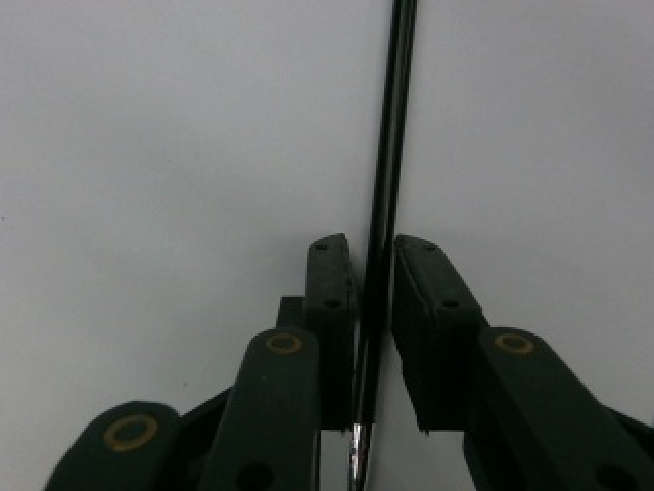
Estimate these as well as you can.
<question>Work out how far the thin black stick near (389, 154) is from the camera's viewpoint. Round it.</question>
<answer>4 in</answer>
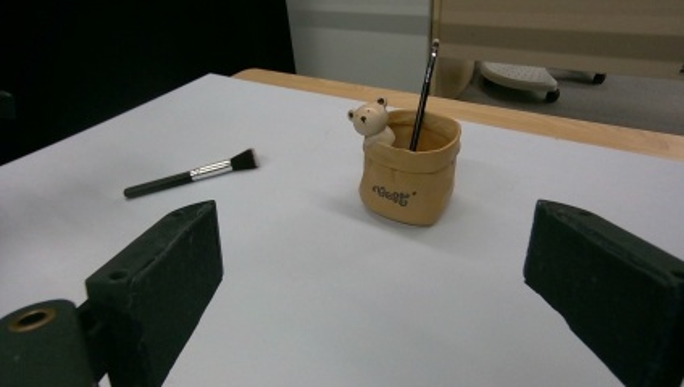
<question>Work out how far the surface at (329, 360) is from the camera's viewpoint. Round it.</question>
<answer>9 in</answer>
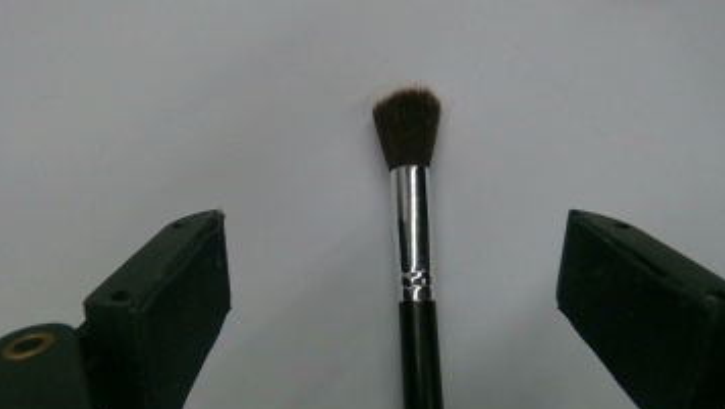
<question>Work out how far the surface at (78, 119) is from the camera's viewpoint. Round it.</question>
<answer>7 in</answer>
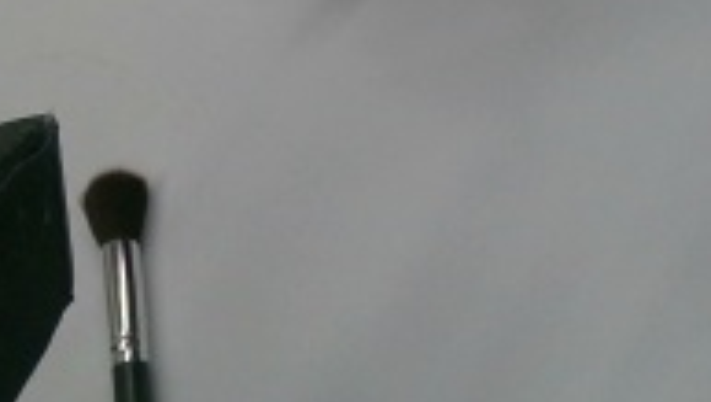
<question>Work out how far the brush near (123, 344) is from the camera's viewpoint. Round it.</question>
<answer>10 in</answer>
